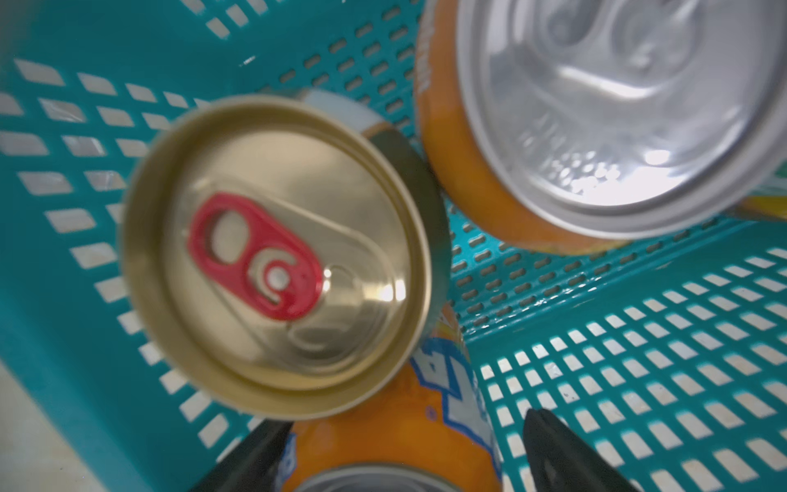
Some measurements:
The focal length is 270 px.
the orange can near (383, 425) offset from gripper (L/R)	Left 0.4cm.
